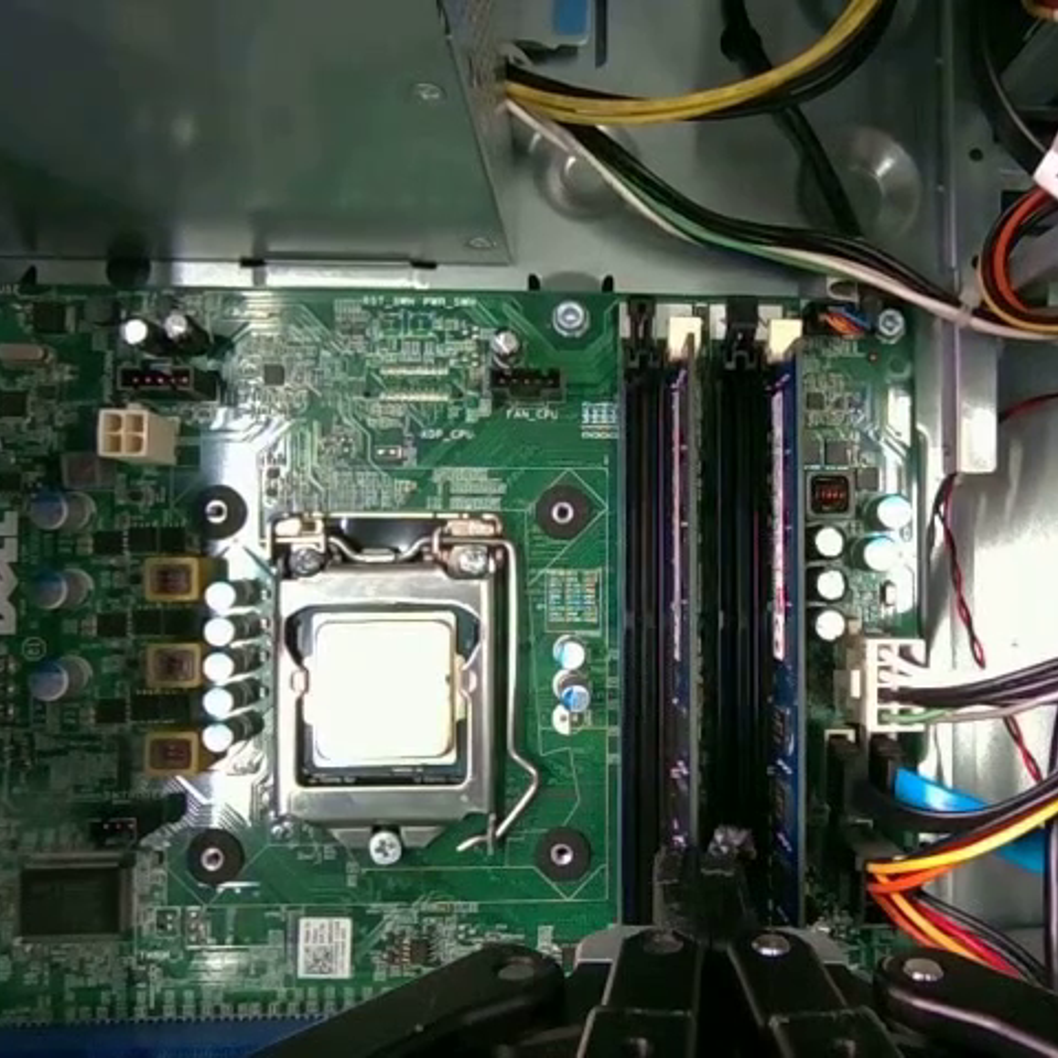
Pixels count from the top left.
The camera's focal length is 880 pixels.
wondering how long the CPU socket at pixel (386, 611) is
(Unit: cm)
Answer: 6.6 cm
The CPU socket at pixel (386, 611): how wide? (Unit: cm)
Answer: 4.7 cm
